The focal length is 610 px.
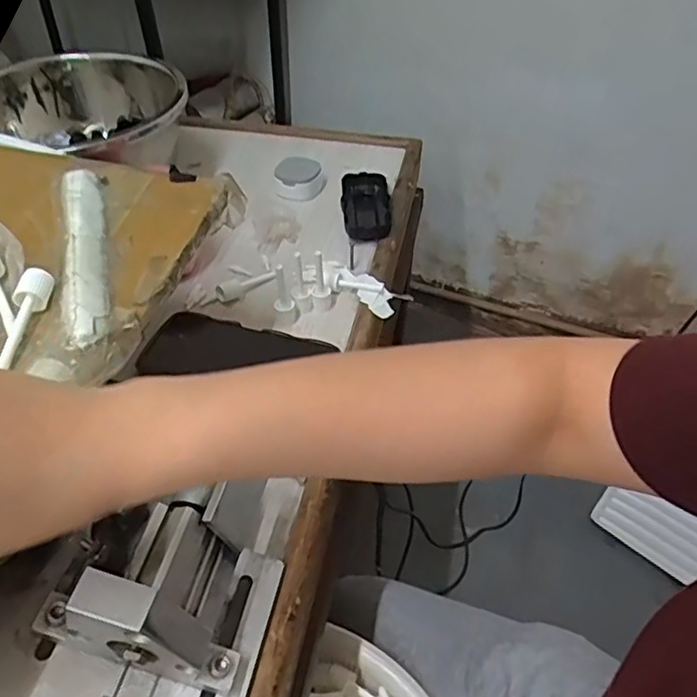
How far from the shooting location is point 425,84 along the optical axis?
4.075ft

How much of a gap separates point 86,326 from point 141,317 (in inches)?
1.41

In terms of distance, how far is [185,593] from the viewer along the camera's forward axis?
31.6cm

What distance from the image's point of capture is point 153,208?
440mm

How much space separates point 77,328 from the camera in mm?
344

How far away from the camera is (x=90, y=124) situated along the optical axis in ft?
2.50

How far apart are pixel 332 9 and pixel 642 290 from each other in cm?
91.0

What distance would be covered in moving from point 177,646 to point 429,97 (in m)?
1.21

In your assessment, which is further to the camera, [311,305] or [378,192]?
[378,192]

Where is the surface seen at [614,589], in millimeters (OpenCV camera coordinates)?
(433, 392, 994)

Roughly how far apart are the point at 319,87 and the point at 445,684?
1.39m

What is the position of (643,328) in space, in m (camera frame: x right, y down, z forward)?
(0.703, -0.048, 1.451)

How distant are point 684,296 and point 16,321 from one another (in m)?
1.35

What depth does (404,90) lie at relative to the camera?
1.32m

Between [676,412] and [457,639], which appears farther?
[457,639]

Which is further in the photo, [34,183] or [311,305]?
[311,305]

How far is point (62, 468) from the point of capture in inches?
8.40

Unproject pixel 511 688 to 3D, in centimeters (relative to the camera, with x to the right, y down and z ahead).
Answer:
(12.7, 26.5, 47.4)

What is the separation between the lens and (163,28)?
1.53 metres

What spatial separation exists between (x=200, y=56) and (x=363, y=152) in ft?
3.14

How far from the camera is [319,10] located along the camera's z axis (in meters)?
1.31

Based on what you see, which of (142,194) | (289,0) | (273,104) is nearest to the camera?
(142,194)

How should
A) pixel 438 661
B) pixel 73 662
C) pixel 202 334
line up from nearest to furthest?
pixel 73 662 → pixel 438 661 → pixel 202 334
